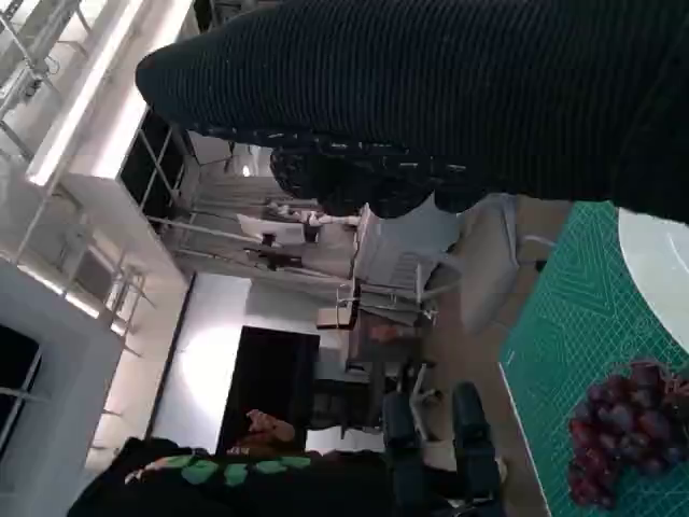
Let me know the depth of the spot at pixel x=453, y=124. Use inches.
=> 2.5 in
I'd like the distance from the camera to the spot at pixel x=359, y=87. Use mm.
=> 68 mm
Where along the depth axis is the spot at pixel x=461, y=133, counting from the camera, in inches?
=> 2.5 in
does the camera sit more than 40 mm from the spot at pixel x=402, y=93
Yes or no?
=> yes
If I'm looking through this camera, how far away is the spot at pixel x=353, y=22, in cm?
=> 6.8 cm
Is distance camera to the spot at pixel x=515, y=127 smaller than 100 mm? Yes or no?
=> yes
